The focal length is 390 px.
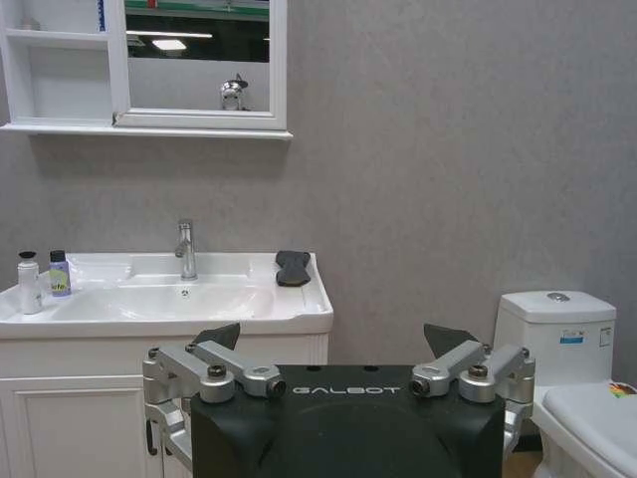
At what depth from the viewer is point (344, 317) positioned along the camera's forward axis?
1331 mm

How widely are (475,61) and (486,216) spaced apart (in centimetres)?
49.1

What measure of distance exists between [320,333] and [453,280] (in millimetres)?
668

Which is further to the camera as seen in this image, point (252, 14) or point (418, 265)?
point (418, 265)

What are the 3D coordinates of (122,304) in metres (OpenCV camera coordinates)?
(-0.550, 0.180, 1.115)

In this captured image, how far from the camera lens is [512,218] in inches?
51.38

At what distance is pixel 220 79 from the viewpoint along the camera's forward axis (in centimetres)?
109.2

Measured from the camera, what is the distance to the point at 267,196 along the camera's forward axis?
123.3 centimetres

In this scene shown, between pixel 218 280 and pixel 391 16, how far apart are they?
0.952m

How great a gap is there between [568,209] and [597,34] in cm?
54.8

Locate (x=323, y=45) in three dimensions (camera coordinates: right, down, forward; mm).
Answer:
(30, -585, 1153)

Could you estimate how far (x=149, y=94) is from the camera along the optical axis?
1.083 m

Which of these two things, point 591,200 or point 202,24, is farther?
point 591,200

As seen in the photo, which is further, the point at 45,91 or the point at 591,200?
the point at 591,200

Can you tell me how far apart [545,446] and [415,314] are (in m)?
0.552

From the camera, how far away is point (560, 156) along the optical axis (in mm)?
1273

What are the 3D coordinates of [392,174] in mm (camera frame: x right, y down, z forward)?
(252, -214, 1247)

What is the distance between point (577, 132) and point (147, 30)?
1.346 meters

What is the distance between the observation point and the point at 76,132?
1.053 m

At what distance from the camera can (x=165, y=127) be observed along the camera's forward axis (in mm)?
1071

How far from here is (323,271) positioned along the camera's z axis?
4.245ft
